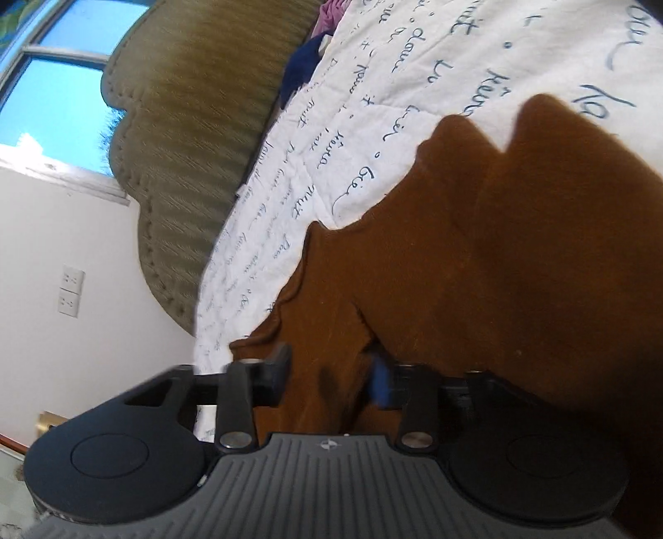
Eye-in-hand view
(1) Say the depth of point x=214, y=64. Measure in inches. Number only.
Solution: 39
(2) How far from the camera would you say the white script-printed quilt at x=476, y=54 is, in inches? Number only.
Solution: 5
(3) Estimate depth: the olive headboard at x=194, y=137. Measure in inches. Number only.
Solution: 39
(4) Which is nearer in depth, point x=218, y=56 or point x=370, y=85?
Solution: point x=370, y=85
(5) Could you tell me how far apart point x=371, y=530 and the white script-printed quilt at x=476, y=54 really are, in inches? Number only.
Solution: 9
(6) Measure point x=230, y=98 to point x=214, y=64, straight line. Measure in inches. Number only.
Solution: 7
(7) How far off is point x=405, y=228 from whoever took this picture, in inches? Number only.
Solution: 6
